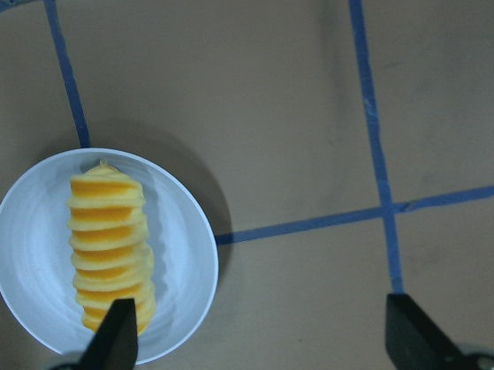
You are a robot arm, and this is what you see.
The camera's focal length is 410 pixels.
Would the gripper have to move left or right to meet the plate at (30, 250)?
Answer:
left
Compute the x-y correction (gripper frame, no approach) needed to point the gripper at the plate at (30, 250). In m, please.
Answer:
left: 0.194 meters / down: 0.051 meters
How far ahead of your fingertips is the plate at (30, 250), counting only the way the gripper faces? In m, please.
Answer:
0.212 meters
